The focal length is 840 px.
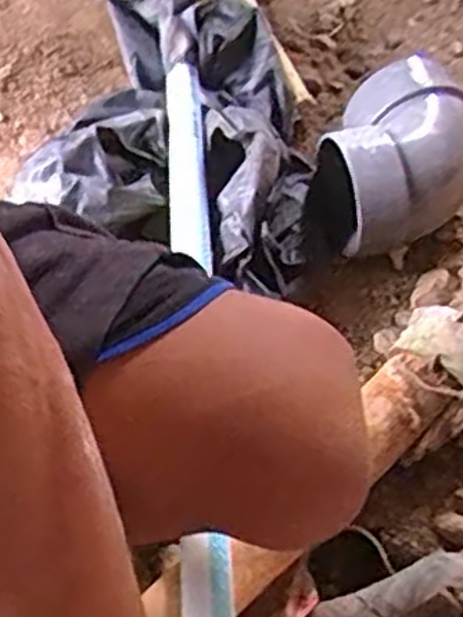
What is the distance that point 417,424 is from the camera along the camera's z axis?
0.52m

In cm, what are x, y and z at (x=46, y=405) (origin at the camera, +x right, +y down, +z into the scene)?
(-5.0, 2.6, 22.5)

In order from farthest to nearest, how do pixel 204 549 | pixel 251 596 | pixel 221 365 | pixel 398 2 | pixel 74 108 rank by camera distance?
pixel 398 2 → pixel 74 108 → pixel 251 596 → pixel 204 549 → pixel 221 365

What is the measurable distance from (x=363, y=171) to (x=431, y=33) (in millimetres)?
323

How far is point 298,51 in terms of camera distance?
82.5 centimetres

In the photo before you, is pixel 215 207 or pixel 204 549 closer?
pixel 204 549

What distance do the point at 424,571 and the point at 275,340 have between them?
0.22m

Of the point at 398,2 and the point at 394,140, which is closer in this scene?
the point at 394,140

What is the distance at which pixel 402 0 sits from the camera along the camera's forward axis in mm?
887

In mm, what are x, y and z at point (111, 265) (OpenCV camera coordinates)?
(-46, -17, 322)

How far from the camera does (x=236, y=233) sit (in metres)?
0.57

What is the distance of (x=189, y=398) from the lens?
300mm

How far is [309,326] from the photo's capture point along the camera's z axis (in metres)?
0.33

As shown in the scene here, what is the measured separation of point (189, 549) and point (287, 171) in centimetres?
34.5

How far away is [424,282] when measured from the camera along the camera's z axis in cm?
63.5

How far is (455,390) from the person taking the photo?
1.720 feet

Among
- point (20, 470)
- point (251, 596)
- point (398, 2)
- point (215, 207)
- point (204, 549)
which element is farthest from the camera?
point (398, 2)

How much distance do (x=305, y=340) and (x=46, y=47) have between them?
2.066 ft

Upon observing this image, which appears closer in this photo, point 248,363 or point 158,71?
point 248,363

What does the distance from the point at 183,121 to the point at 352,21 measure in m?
0.29

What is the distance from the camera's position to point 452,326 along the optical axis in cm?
54.1

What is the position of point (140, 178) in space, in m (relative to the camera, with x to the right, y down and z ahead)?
(-0.067, -0.096, 0.614)

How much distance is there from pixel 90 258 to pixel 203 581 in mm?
177
